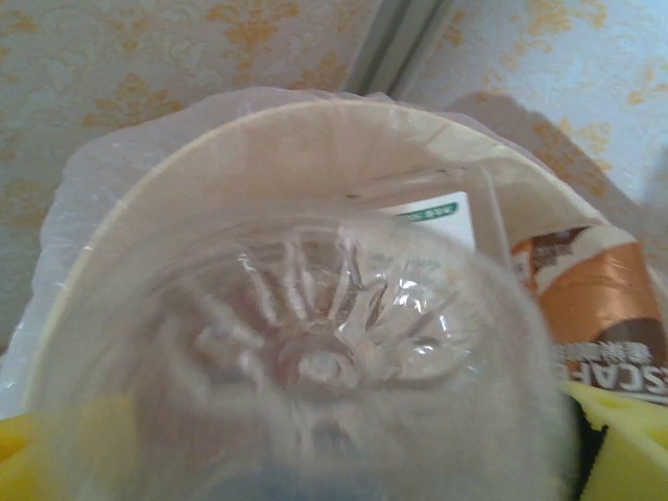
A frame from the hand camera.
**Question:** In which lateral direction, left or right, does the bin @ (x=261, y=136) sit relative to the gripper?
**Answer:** Left.

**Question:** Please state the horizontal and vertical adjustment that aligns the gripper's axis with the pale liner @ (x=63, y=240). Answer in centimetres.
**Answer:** Left 7.9 centimetres; up 2.3 centimetres.

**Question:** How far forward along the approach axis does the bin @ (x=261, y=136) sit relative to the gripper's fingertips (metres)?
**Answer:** 0.104 metres.

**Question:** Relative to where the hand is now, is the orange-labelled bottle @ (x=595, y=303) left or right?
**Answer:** Right.

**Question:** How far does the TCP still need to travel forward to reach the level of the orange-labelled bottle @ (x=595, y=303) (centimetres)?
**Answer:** 7.4 centimetres.

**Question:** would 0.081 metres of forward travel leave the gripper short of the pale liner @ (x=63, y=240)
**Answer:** Nope.

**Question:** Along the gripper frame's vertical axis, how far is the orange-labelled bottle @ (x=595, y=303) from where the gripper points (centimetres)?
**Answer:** Down 2.0 centimetres.

